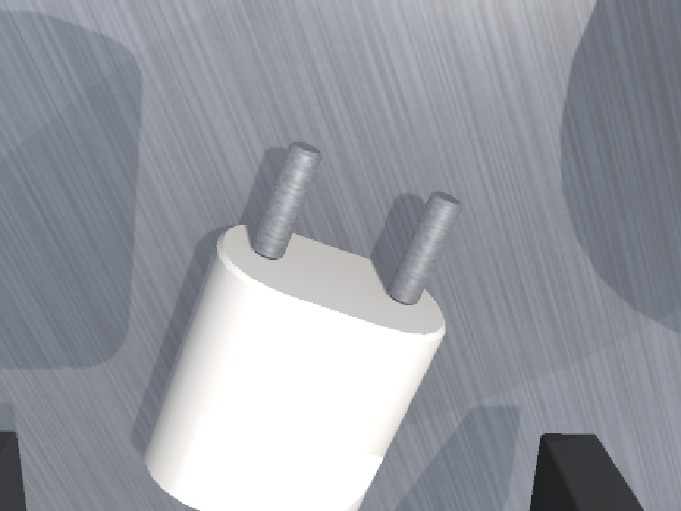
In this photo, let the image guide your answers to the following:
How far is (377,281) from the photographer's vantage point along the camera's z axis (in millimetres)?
120

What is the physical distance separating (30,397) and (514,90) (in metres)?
0.085

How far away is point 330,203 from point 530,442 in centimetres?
5.2

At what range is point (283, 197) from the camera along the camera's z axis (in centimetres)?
10.8

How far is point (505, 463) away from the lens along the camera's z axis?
0.142m

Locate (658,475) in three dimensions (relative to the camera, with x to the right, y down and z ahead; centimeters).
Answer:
(5.2, 3.6, 14.4)

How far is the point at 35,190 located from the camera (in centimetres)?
12.0

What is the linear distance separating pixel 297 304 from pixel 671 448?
74 mm

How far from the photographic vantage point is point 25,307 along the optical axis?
12.7 cm

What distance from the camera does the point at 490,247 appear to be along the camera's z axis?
127mm

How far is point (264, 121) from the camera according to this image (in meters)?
0.118

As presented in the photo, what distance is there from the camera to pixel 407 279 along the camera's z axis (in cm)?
11.4

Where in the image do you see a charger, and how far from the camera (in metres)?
(295, 367), 0.107 metres

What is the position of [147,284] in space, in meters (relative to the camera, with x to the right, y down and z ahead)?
(-0.028, 0.004, 0.126)
